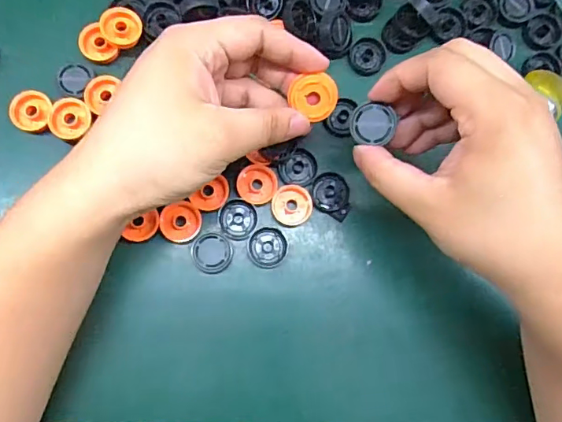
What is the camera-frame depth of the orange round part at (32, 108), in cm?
31.6
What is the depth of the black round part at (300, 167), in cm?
32.7
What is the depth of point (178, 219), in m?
0.309
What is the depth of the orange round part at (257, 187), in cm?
31.8
